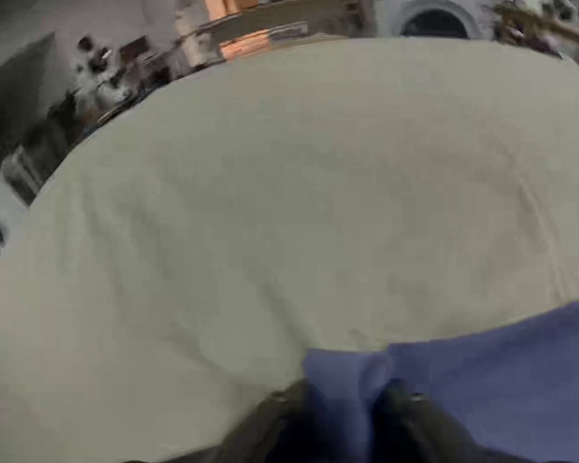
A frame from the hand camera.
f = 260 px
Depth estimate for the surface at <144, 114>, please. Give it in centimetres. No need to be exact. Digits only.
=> 50
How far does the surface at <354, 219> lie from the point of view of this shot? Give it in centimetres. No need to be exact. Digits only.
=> 15
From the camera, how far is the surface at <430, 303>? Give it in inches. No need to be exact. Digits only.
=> 4
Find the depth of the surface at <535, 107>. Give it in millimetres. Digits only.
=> 198
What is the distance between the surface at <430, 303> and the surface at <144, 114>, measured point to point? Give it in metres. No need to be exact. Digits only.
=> 0.64
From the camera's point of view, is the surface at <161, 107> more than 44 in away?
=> No
